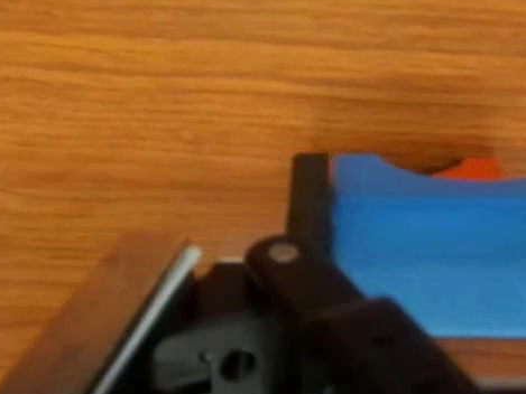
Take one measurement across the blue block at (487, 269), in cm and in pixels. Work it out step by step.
Physical size ≈ 3.0 cm
Edge pixels: (487, 337), (489, 183)
Size in pixels = √((489 − 487)² + (337 − 183)²) = 154 px
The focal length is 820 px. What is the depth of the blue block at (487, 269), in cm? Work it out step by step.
Distance = focal length × physical size / size in pixels = 820 × 3.0 / 154 = 16.0 cm
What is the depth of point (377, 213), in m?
0.16
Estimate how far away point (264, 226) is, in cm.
28.3
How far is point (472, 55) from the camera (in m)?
0.27
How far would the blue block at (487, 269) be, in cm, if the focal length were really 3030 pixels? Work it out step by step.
Distance = focal length × physical size / size in pixels = 3030 × 3.0 / 154 = 59.0 cm
